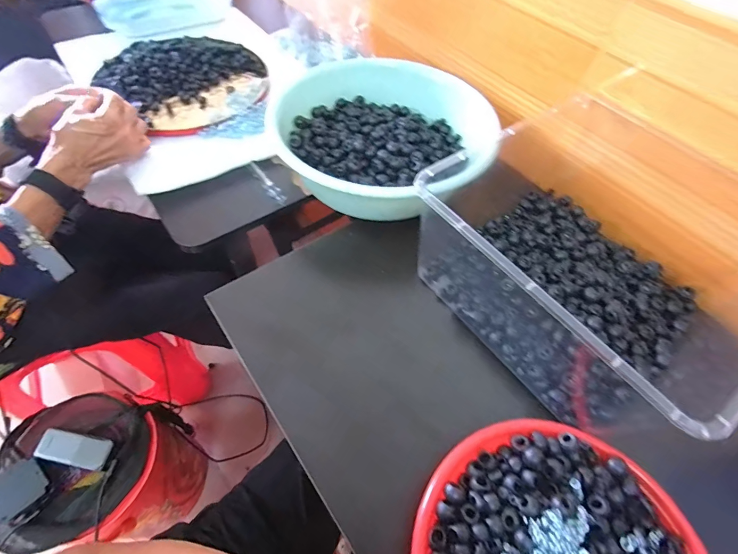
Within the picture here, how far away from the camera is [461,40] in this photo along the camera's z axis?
2.208ft

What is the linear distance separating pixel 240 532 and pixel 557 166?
2.099 feet

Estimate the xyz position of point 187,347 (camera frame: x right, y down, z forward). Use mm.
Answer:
(-504, 196, 1004)

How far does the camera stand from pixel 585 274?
17.45 inches

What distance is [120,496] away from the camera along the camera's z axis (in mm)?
627

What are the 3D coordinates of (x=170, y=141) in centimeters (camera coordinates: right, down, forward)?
(-30.7, -20.9, 56.8)

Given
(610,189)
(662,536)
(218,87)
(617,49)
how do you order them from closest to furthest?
(662,536) < (617,49) < (610,189) < (218,87)

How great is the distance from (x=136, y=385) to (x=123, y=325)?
58.4cm

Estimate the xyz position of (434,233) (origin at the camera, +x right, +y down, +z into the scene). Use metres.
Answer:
(0.085, -0.058, 0.496)

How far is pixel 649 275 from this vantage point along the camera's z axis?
46.6 cm

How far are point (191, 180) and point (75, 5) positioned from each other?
695 millimetres

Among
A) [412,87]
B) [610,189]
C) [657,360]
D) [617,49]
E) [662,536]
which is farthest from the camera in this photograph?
[412,87]

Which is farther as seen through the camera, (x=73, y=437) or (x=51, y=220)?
(x=73, y=437)

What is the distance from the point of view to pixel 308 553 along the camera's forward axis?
0.428 m

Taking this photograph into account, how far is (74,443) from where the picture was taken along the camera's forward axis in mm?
633

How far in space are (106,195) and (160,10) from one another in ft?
1.361

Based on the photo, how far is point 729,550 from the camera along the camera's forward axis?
1.798 feet

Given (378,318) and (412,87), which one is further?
(412,87)

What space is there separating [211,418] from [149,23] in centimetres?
95.2

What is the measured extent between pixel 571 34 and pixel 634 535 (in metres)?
0.538

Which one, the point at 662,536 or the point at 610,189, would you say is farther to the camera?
the point at 610,189

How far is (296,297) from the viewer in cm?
44.7

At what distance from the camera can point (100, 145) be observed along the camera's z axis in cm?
47.5
